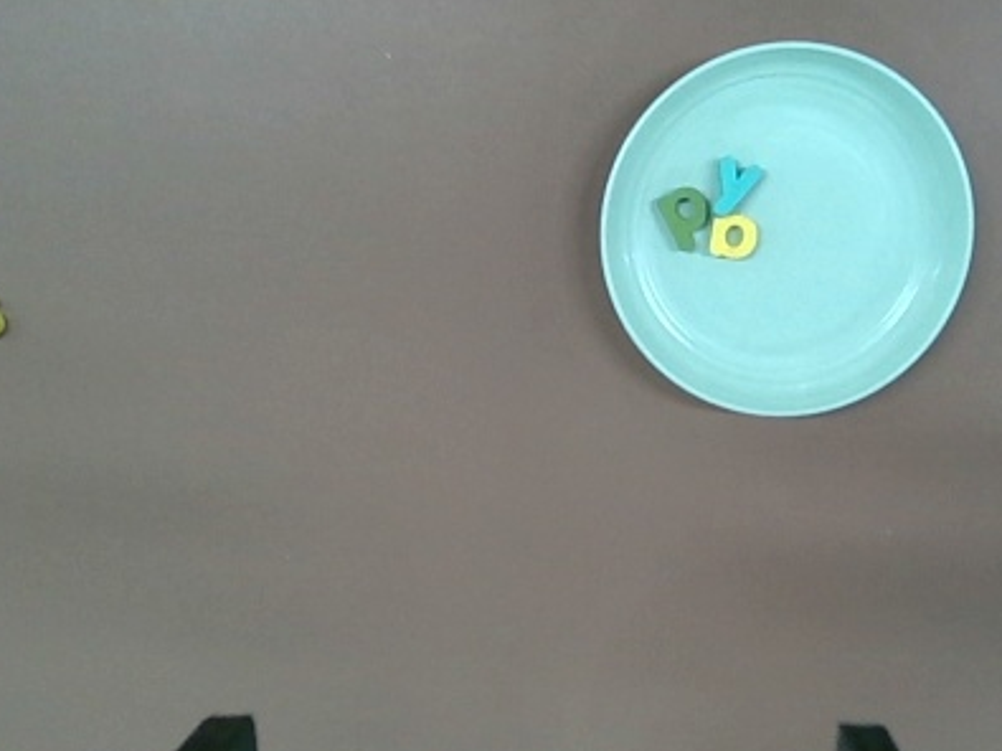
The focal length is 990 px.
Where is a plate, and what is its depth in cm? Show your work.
Pixel: (802, 326)
Endpoints: (602, 229), (972, 229)
Apparent size = 972 − 602 = 370 px
True size ≈ 19.7 cm
Depth = focal length × true size ÷ apparent size = 990 × 19.7 ÷ 370 = 52.7 cm
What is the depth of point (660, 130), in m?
0.523
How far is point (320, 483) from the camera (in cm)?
58.8
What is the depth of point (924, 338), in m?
0.535
